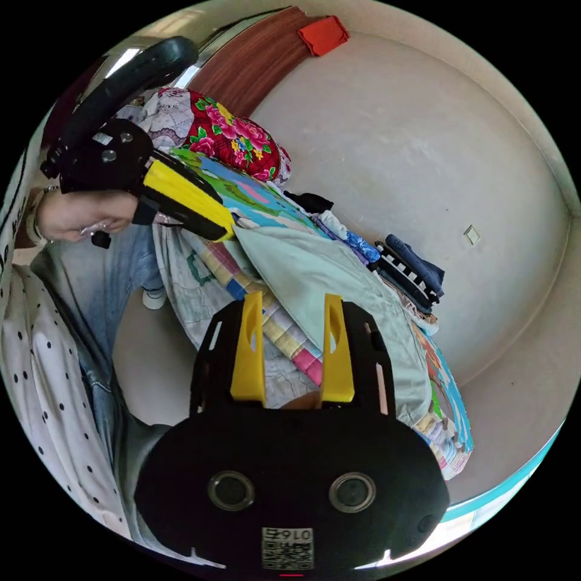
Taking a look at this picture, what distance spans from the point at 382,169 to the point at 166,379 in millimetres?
2032

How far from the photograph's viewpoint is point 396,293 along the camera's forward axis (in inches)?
37.38

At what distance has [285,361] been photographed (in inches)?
11.54

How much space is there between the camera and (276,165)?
1.107 m

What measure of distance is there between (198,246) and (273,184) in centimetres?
103.9

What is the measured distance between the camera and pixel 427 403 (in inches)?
9.05

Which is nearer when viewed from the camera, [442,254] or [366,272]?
[366,272]

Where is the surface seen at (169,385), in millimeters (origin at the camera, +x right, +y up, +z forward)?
(-585, -424, 616)

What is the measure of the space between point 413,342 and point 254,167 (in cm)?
129.3

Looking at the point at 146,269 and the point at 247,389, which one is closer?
the point at 247,389

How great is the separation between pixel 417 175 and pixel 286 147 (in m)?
1.216

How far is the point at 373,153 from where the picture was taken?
104.2cm

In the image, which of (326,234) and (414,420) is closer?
(414,420)

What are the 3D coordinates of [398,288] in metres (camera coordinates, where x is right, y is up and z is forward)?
(0.657, 0.048, 0.942)

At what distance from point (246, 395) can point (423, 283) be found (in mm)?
1128

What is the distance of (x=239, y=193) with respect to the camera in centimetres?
46.2

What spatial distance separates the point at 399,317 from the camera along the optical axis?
564mm

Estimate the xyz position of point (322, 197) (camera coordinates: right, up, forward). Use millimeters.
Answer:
(257, 848, 1315)

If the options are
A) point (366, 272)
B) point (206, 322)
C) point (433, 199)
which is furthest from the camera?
point (433, 199)

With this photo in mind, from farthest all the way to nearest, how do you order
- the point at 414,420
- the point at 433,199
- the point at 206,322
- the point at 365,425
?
1. the point at 433,199
2. the point at 206,322
3. the point at 414,420
4. the point at 365,425

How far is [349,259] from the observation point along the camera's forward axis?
778 mm

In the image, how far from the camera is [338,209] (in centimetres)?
132.6

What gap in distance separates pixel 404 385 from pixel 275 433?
0.322 meters
